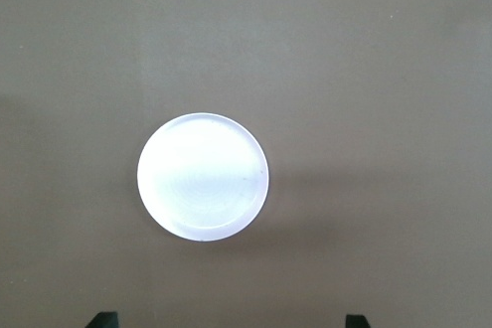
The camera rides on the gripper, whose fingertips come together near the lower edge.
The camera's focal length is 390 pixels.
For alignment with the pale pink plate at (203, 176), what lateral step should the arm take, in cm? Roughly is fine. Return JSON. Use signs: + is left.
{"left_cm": 7}

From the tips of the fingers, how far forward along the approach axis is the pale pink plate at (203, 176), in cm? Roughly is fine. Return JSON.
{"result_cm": 40}

